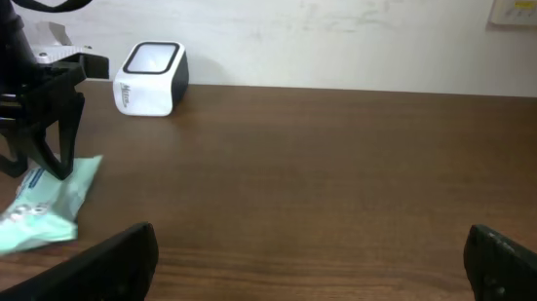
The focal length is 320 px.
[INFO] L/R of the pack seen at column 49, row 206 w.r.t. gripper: Left.
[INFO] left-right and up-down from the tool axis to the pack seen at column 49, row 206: Left: 9.2 inches, down: 4.4 inches.
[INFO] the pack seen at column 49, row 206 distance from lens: 11.0 inches.
